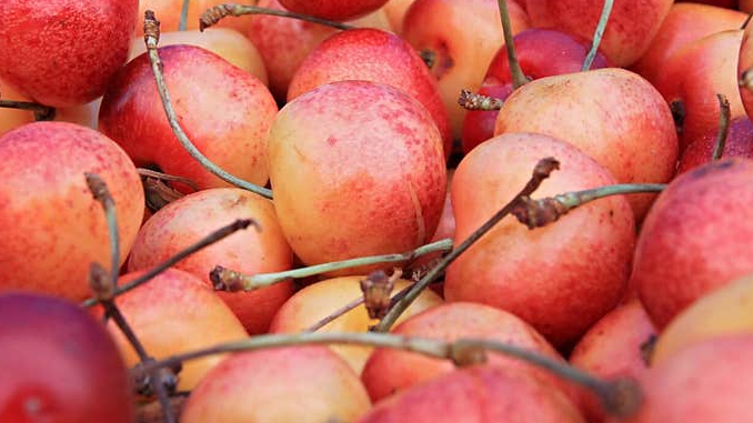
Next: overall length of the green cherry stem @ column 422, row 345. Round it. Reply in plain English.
Taking its longest dimension, the green cherry stem @ column 422, row 345 measures about 2 inches.
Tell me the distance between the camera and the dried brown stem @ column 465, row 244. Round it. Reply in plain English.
Along the camera's viewing axis, the dried brown stem @ column 465, row 244 is 7 inches out.
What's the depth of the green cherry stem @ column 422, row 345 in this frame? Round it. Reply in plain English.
The depth of the green cherry stem @ column 422, row 345 is 6 inches.
